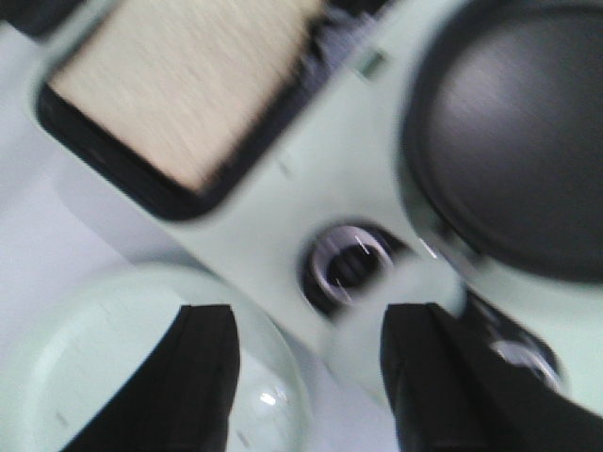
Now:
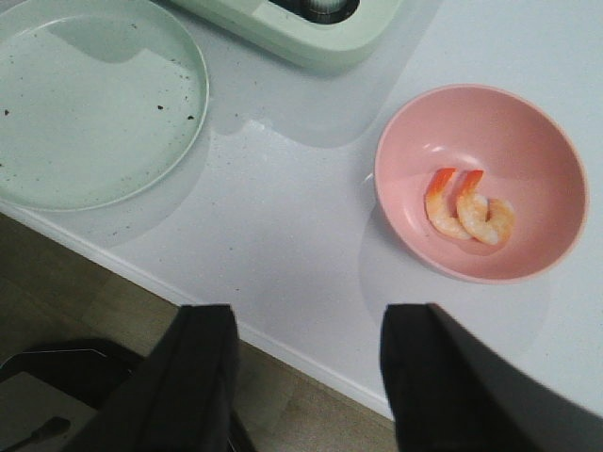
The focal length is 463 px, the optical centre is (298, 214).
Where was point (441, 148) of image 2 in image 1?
out of view
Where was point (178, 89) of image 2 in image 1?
[272, 420]
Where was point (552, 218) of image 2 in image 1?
out of view
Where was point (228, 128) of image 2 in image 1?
out of view
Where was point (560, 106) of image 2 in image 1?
out of view
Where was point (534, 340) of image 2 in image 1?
out of view
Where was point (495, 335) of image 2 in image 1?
out of view
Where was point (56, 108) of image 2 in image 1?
hidden
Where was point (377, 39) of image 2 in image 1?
out of view
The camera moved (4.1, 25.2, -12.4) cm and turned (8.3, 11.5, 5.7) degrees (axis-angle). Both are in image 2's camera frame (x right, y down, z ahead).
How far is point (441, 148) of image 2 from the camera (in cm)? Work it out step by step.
Same point in image 1: out of view, so can't triangulate
Depth ≈ 34.8 cm
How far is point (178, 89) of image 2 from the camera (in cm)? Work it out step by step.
Same point in image 1: (272, 420)
Lens distortion: small
Corrected for the turn = (272, 420) rotated by (-8.3, -11.5, -5.7) degrees = (197, 521)
Shift in y = 521 - 89 = 432 px
Pixels from centre = 521 - 214 = 307 px
Depth = (focal length × move down - pixels from centre × move ahead) / shift = (463 × 25.2 - 307 × (-12.4)) / 432 = (11667.6 - (-3806.8)) / 432 = 15474.4 / 432 = 35.8 cm
